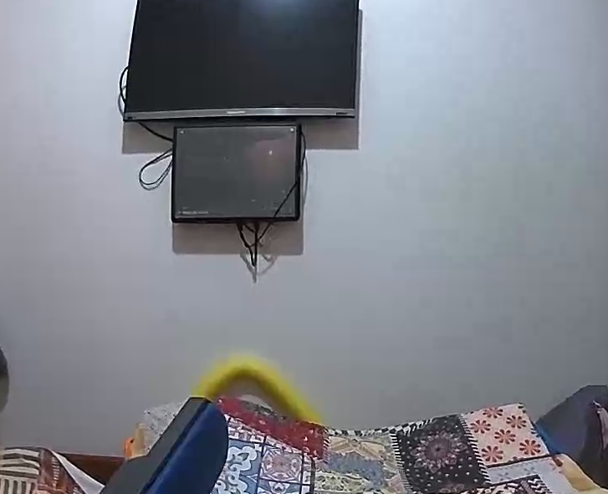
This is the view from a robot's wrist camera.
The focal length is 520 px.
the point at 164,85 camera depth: 150 centimetres
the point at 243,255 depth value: 160 centimetres
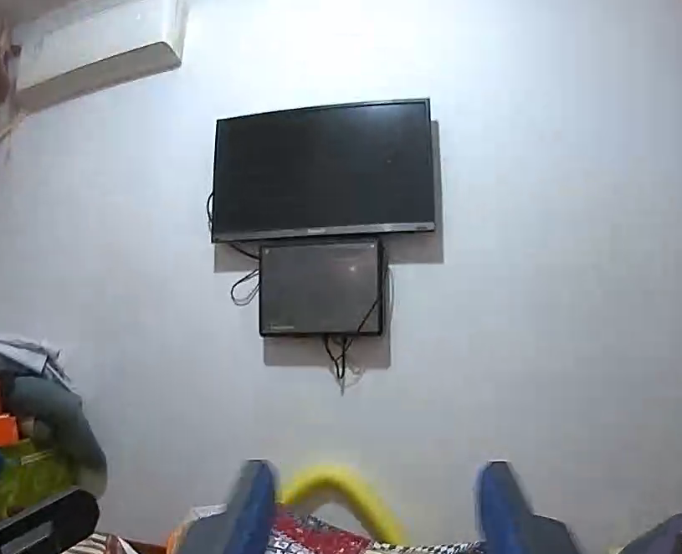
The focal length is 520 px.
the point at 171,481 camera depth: 170 centimetres
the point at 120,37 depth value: 179 centimetres
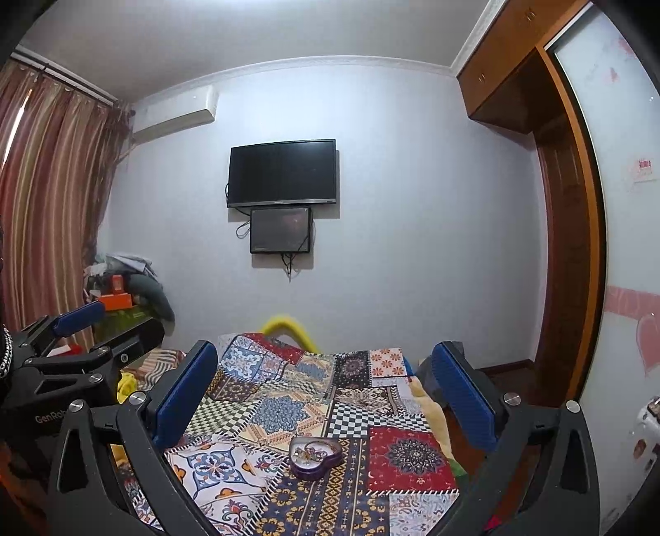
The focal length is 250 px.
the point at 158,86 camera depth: 152 centimetres
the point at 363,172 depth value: 157 centimetres
